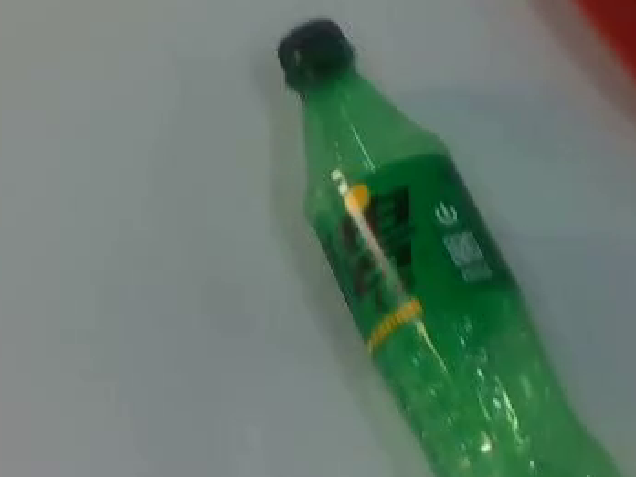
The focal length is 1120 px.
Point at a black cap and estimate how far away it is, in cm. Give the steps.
Pixel: (315, 53)
Opposite edges: (284, 67), (344, 37)
Size in the image = √((344 − 284)² + (67 − 37)²) = 67 px
Real size ≈ 2.7 cm
Distance = focal length × real size ÷ size in the image = 1120 × 2.7 ÷ 67 = 45.1 cm
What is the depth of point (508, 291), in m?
0.39
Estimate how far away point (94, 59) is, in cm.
49.4
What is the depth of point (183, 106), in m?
0.49
